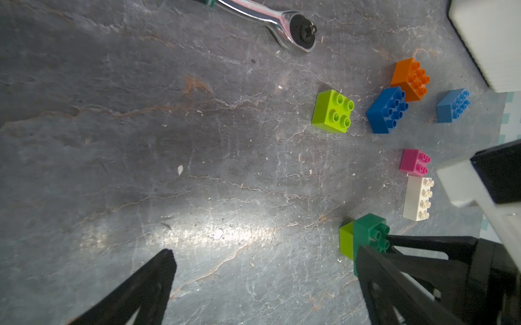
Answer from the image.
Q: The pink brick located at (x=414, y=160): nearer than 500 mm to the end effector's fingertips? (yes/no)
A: yes
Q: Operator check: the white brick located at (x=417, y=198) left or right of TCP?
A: Horizontally, the white brick located at (x=417, y=198) is offset from the gripper to the right.
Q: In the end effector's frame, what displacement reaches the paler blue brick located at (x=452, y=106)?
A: The move that takes the tool tip to the paler blue brick located at (x=452, y=106), in its own frame, is 314 mm right, 24 mm up and 242 mm forward.
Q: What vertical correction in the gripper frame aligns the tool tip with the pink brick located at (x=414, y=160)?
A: In the tool frame, the vertical correction needed to align with the pink brick located at (x=414, y=160) is 34 mm down.
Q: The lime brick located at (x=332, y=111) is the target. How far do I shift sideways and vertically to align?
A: Along its own axes, the gripper should go toward the lime brick located at (x=332, y=111) by 66 mm right and 47 mm up.
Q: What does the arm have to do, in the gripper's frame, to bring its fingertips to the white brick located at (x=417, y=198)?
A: Measured from the fingertips in the gripper frame, the white brick located at (x=417, y=198) lies 235 mm right, 89 mm down and 159 mm forward.
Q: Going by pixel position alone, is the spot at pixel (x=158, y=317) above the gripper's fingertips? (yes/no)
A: No.
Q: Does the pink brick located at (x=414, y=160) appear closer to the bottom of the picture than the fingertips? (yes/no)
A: No.
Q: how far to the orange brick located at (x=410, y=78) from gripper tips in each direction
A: The end effector reaches the orange brick located at (x=410, y=78) with its fingertips after moving 186 mm right, 68 mm up and 185 mm forward.
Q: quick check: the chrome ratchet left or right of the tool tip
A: Relative to my fingers, the chrome ratchet is on my right.
